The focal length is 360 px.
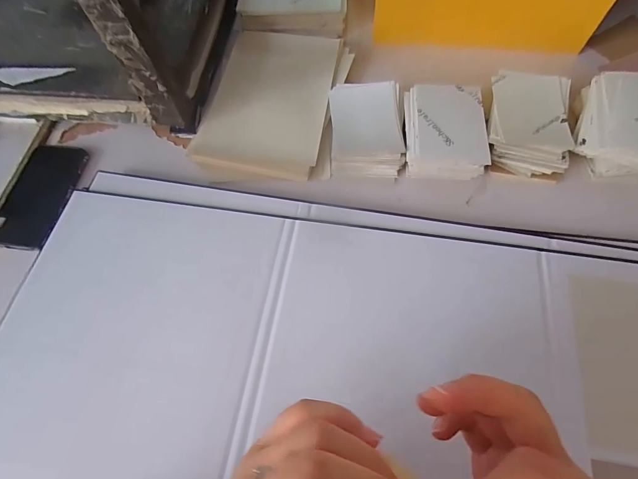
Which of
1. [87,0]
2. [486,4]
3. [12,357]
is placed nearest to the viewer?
[87,0]

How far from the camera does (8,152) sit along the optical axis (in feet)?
1.599

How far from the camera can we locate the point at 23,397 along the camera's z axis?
1.209 ft

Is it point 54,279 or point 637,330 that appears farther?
point 637,330

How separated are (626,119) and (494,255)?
0.715 ft

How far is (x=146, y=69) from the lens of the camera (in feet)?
1.310

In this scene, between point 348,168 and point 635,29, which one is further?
point 635,29

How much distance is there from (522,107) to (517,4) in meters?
0.181

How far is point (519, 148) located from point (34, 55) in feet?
2.035

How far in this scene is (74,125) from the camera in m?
0.515

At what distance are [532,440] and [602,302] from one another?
457mm

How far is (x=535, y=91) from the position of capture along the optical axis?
43.5cm

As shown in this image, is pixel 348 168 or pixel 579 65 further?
pixel 579 65

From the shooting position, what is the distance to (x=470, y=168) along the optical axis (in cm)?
41.7

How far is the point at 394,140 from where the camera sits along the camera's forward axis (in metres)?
0.436

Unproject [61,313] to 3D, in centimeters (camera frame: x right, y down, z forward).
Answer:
(-28.7, 8.3, 40.6)

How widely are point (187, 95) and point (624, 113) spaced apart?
52.6 cm

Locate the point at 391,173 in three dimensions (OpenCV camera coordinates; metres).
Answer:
(0.092, -0.084, 0.456)

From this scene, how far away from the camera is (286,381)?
0.351 metres

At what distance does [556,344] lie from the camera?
0.343 metres

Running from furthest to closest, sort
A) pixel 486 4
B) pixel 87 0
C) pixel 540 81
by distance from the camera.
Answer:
pixel 486 4 > pixel 540 81 > pixel 87 0

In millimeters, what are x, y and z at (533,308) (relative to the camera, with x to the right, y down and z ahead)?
(217, 69, 360)

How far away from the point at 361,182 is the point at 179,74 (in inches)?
10.32
